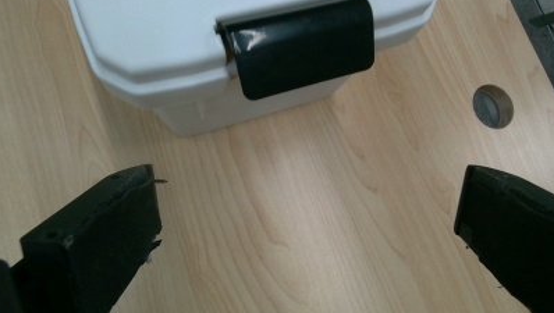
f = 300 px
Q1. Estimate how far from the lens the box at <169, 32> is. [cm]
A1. Looks like 12.5 centimeters.

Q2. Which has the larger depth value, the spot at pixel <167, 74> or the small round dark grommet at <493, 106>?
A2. The more distant is the small round dark grommet at <493, 106>.

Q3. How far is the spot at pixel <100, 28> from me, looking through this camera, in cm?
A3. I'd say 12.2 centimeters.

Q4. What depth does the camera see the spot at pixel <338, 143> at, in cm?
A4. Somewhere near 28.3 centimeters.

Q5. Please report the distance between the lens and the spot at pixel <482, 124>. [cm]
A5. 31.1 centimeters from the camera.

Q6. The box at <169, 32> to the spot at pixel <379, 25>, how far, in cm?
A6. About 9.9 centimeters apart.

